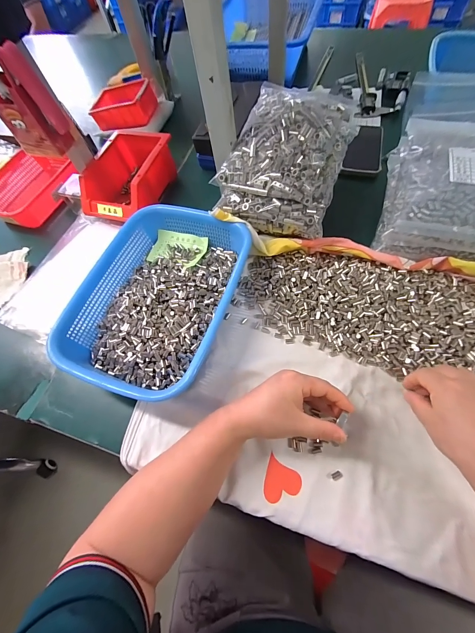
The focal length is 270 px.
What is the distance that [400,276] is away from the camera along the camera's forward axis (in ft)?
1.31

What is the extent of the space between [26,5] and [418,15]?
219.8 cm

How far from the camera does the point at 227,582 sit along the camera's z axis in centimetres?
37.8

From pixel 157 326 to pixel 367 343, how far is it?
29.3cm

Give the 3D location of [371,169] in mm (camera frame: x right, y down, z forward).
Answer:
(256, -282, 519)

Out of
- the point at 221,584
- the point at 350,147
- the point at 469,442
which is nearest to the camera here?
the point at 469,442

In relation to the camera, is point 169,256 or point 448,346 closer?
point 448,346

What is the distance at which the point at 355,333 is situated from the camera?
0.38m

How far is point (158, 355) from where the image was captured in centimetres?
36.0

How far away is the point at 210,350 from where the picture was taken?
391mm

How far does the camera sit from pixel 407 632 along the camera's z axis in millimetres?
340

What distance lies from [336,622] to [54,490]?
1.09m

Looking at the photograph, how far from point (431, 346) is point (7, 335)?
0.63m

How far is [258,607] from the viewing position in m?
0.36

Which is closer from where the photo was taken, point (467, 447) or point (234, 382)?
point (467, 447)

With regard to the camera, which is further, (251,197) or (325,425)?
(251,197)

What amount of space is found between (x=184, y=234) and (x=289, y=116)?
0.774 feet

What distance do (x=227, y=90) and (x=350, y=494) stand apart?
1.681ft

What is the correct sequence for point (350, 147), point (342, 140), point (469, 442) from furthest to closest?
point (350, 147) > point (342, 140) > point (469, 442)

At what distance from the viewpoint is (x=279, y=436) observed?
0.910 feet

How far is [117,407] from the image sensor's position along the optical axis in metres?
0.35

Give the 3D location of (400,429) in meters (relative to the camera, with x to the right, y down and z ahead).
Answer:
(0.195, 0.135, 0.324)

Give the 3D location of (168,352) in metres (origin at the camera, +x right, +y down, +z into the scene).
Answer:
(-0.093, 0.048, 0.363)
